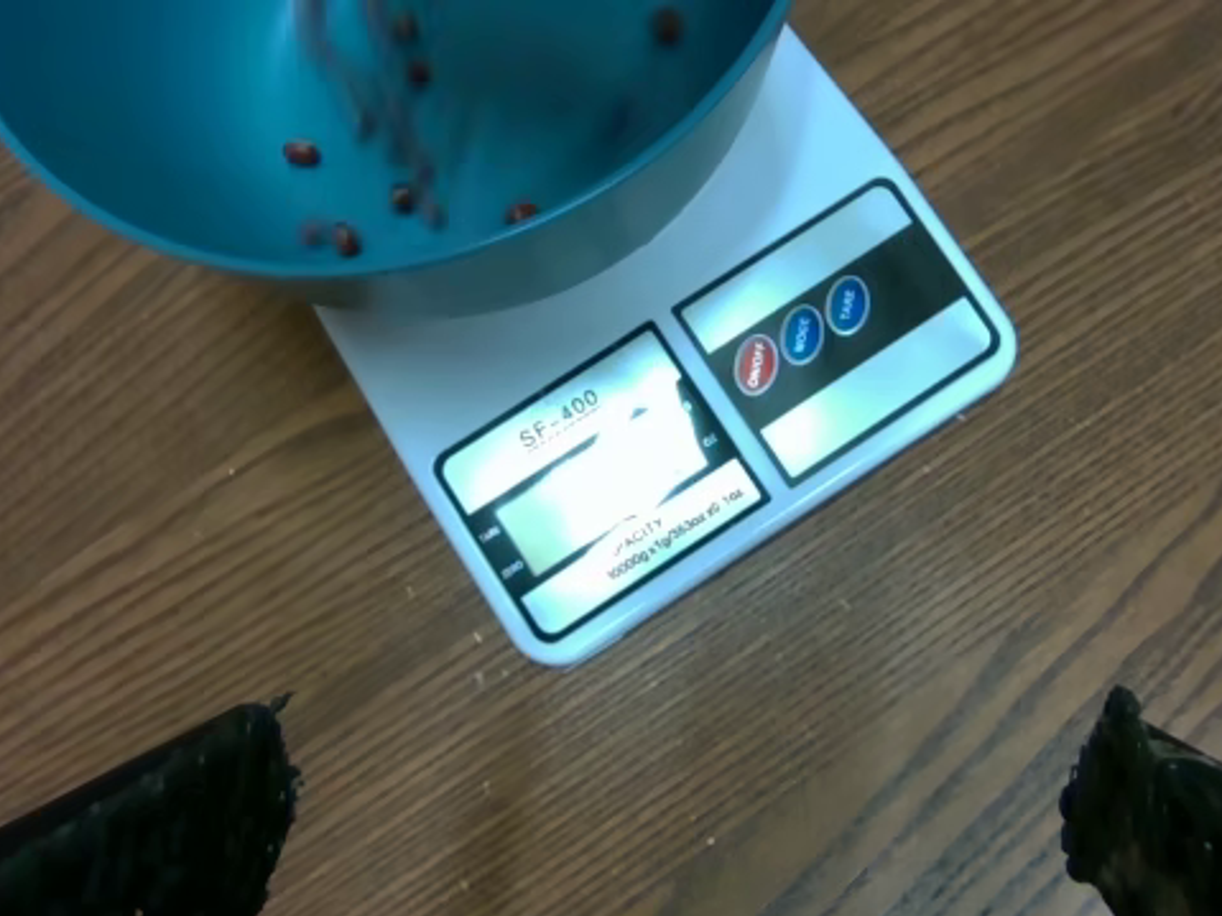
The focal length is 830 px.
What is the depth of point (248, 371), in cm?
24.2
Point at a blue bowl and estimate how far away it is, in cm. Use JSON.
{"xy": [146, 98], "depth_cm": 18.6}
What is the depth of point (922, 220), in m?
0.22
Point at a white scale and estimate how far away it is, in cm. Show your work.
Position in the image: (628, 419)
Opposite edges: (427, 501), (917, 191)
Size in pixels = sqrt((917 - 427)**2 + (501 - 191)**2) = 580 px
Real size ~ 15.1 cm
Depth = focal length * real size / size in pixels = 830 * 15.1 / 580 = 21.6 cm
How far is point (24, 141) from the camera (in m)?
0.14
